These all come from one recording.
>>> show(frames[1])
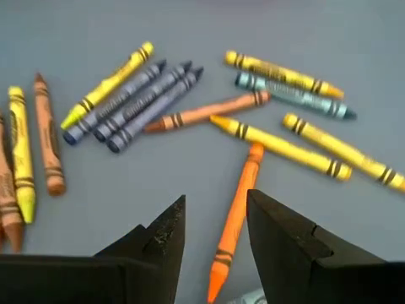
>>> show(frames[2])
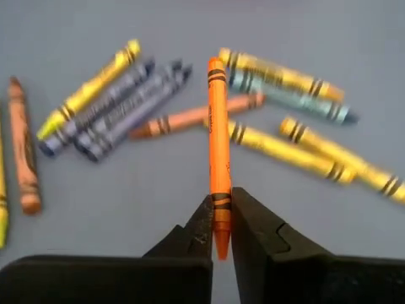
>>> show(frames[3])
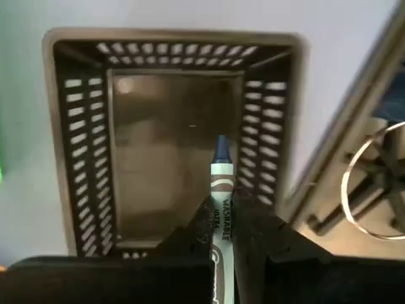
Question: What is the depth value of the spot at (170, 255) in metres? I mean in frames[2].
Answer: Around 0.057 m.

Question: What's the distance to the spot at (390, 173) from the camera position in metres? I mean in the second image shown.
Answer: Close to 0.175 m.

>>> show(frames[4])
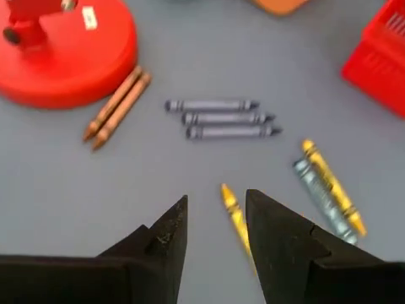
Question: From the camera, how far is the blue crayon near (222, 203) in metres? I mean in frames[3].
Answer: I'd say 0.092 m.

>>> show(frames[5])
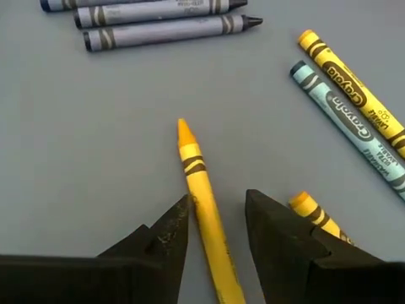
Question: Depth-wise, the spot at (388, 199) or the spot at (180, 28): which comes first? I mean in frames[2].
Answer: The spot at (388, 199), by the look of it.

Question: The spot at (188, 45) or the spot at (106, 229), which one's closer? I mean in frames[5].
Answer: The spot at (106, 229).

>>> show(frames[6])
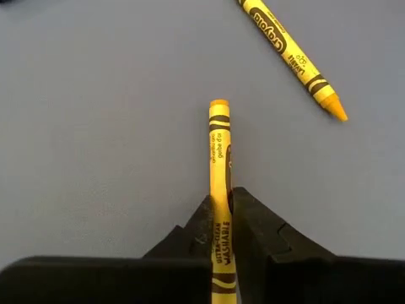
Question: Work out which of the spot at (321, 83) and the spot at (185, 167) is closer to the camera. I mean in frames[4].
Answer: It's the spot at (185, 167).

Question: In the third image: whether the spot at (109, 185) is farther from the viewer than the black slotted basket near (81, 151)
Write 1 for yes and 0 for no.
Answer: 1

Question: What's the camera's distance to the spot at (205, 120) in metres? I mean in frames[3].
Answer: Approximately 0.182 m.

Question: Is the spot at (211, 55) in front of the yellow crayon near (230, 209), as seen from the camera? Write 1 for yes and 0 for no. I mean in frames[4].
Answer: 0

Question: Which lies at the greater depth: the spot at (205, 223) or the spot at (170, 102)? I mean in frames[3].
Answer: The spot at (170, 102), by depth.

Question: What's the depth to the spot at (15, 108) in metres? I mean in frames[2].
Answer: 0.150 m or so.

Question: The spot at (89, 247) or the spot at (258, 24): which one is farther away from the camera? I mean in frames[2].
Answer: Farther: the spot at (258, 24)

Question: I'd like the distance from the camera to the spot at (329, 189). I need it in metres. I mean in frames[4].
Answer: Close to 0.251 m.

